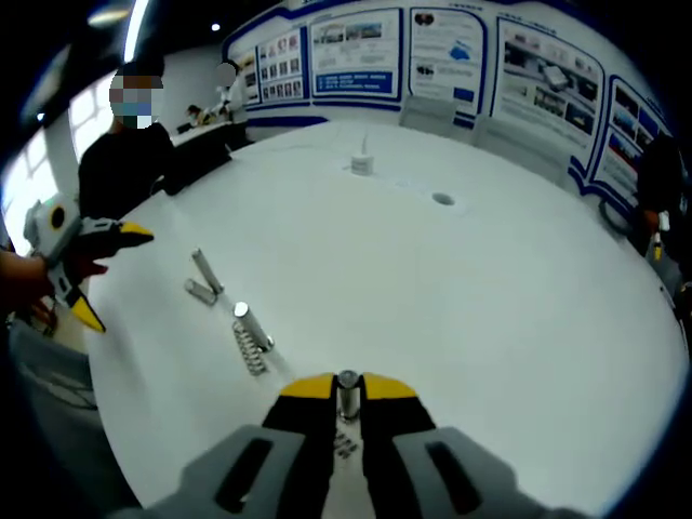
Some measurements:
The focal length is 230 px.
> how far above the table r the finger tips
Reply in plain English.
The tips are 5 centimetres up.
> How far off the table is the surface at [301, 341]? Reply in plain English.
It's 0 centimetres up.
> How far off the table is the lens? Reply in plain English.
It's 18 centimetres up.
